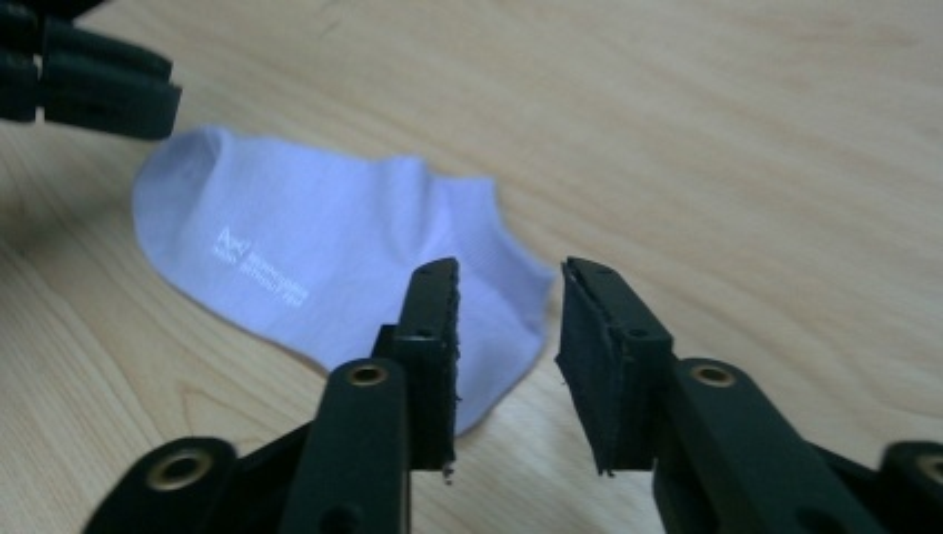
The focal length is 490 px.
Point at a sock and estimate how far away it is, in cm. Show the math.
Location: (290, 230)
Endpoints: (297, 349), (388, 158)
Span in the image = sqrt((388 - 297)^2 + (349 - 158)^2) = 212 px
Real span: about 7.9 cm
Distance = focal length * real span / span in the image = 490 * 7.9 / 212 = 18.3 cm
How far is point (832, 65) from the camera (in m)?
0.198
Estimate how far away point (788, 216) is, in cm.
16.3
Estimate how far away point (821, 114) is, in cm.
18.5
